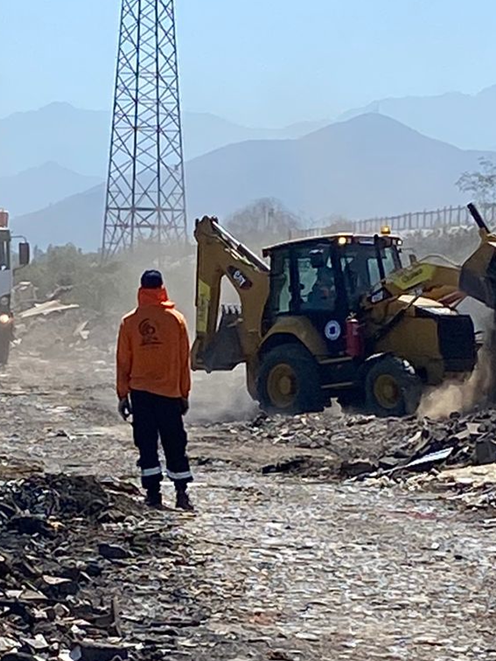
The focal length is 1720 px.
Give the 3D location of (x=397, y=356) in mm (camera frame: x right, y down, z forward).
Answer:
(1651, 285, 18961)

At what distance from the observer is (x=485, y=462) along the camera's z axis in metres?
14.8

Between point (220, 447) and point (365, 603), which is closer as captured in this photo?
point (365, 603)

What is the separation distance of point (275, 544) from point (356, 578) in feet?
4.21

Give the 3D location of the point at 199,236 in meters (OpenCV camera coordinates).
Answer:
(-0.58, -1.13, 20.97)

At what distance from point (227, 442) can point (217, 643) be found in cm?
1019

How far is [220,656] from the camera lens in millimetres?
7915

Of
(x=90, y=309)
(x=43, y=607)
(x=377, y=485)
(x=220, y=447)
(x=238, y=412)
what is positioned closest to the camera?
(x=43, y=607)

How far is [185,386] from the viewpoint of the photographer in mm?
12705

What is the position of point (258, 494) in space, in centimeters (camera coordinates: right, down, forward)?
(8, 133, 1387)

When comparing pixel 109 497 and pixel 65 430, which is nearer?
pixel 109 497

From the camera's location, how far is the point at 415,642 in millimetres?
8331

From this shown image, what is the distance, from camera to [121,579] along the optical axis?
981 centimetres

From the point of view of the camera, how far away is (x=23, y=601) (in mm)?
8725

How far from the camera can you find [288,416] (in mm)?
19480

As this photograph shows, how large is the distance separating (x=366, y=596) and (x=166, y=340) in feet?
11.9

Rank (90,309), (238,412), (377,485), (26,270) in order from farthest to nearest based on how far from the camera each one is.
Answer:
(26,270) > (90,309) > (238,412) > (377,485)

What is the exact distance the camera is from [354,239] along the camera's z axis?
64.4 feet

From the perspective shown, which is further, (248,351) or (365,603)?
(248,351)

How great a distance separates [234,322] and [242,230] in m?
29.5

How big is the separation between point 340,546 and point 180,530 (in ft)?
3.66

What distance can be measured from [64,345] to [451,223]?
20.7 metres

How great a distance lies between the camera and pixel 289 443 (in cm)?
1776
